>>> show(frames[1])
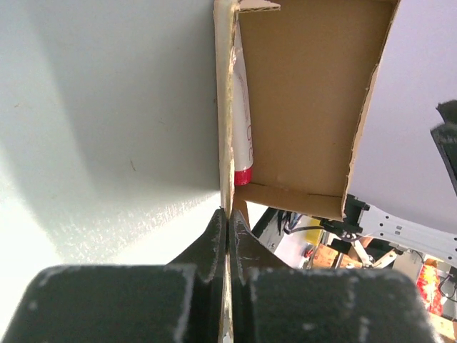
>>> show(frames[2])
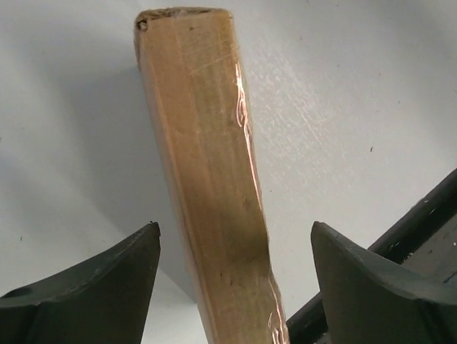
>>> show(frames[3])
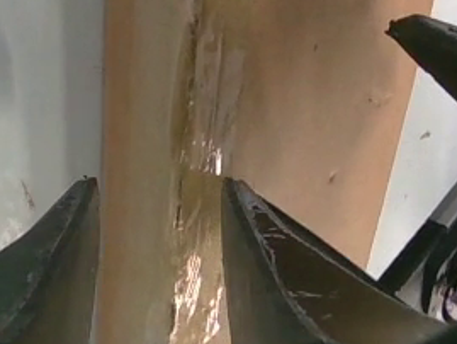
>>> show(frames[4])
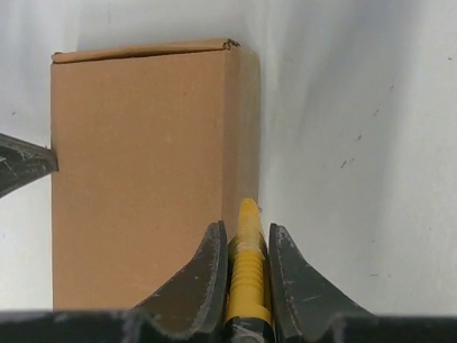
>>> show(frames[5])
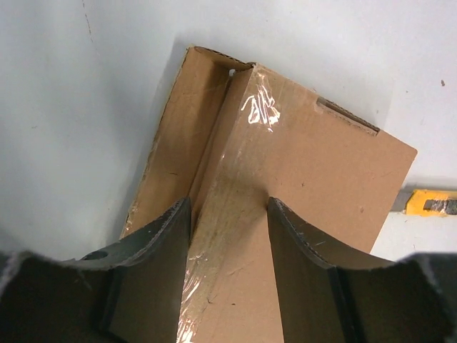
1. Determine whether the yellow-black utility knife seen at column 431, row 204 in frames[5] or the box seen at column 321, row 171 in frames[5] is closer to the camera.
Weighing the yellow-black utility knife seen at column 431, row 204 in frames[5] against the box seen at column 321, row 171 in frames[5] for camera distance, the nearer is the box.
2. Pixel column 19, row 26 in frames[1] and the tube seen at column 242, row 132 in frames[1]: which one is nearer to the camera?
Looking at pixel column 19, row 26 in frames[1] and the tube seen at column 242, row 132 in frames[1], the camera sits closer to pixel column 19, row 26 in frames[1].
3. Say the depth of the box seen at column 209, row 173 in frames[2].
Measured from the camera, the box seen at column 209, row 173 in frames[2] is 11.9 cm away.
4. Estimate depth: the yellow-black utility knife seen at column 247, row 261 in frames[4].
The yellow-black utility knife seen at column 247, row 261 in frames[4] lies at roughly 11.3 cm from the camera.
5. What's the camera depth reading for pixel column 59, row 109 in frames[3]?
The photo places pixel column 59, row 109 in frames[3] at a depth of 16.5 cm.
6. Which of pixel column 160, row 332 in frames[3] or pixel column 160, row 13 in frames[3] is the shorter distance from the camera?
Comparing pixel column 160, row 332 in frames[3] with pixel column 160, row 13 in frames[3], the nearer to the camera is pixel column 160, row 13 in frames[3].
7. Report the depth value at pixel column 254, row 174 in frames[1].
From where the picture was taken, pixel column 254, row 174 in frames[1] is about 32.2 cm away.
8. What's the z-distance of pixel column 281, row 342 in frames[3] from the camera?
The depth at pixel column 281, row 342 in frames[3] is 8.7 cm.
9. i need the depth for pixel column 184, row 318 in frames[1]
Pixel column 184, row 318 in frames[1] sits 3.3 cm from the camera.
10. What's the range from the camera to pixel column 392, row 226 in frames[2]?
From the lens, pixel column 392, row 226 in frames[2] is about 31.1 cm away.
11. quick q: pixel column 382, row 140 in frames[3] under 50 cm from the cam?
yes
